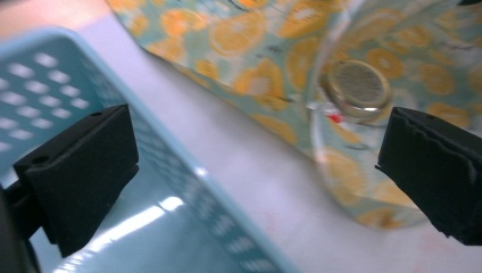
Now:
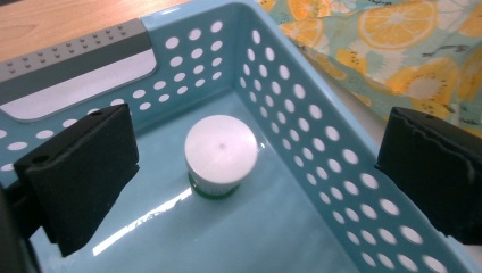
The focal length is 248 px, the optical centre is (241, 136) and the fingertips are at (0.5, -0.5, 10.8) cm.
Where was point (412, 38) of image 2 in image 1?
[248, 42]
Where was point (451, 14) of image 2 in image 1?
[273, 19]
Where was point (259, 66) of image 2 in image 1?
[109, 92]
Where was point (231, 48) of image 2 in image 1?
[82, 78]
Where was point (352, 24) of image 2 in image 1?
[206, 37]
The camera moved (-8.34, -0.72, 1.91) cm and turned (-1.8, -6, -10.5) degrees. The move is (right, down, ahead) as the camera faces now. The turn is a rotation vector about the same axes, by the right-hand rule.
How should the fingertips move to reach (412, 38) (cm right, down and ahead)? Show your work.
In image 1: (248, 42)
Lens distortion: small
Without the rotation = (248, 42) rotated by (1.8, 6, 10.5) degrees = (293, 37)
Parallax in x = 293 - 412 = -119 px
Pixels from centre = 293 - 241 = 52 px
Depth = (focal length * move right - pixels from centre * move ahead) / parallax = (248 * (-8.34) - 52 * 1.91) / (-119) = (-2068.32 - 99.32) / (-119) = -2167.64 / (-119) = 18.2 cm
Right of the camera ≈ 12.7 cm
Down from the camera ≈ -7.3 cm
Offset = (right, down, depth) - fingertips = (12.7, -7.3, 18.2) - (0.5, -0.5, 10.8) = (12.2, -6.8, 7.4) cm
Would closing now pinch that exact spot? no
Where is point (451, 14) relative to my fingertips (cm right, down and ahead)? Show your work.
In image 1: (273, 19)
Lens distortion: small
Without the rotation = (273, 19) rotated by (1.8, 6, 10.5) degrees = (323, 17)
Parallax in x = 323 - 451 = -128 px
Pixels from centre = 323 - 241 = 82 px
Depth = (focal length * move right - pixels from centre * move ahead) / parallax = (248 * (-8.34) - 82 * 1.91) / (-128) = (-2068.32 - 156.62) / (-128) = -2224.94 / (-128) = 17.4 cm
Right of the camera ≈ 14.9 cm
Down from the camera ≈ -8.7 cm
Offset = (right, down, depth) - fingertips = (14.9, -8.7, 17.4) - (0.5, -0.5, 10.8) = (14.4, -8.2, 6.6) cm
Would closing now pinch that exact spot? no
